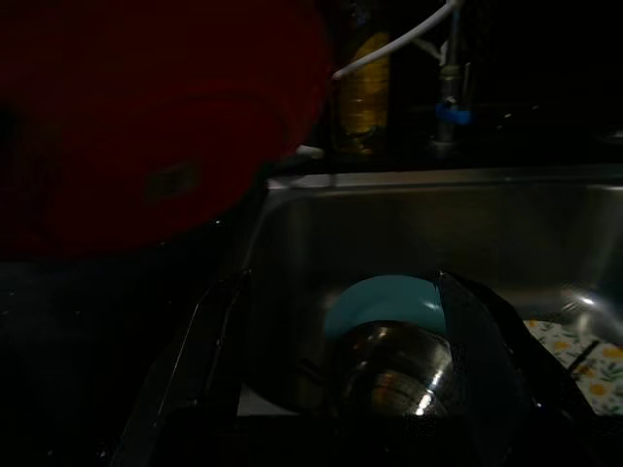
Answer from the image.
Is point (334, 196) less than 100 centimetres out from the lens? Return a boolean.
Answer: True
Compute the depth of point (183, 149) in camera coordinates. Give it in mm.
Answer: 204
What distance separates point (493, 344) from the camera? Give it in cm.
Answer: 8.1
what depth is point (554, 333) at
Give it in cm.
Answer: 46.4
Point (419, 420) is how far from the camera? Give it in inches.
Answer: 2.7
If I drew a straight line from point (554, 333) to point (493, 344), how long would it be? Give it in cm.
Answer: 46.6
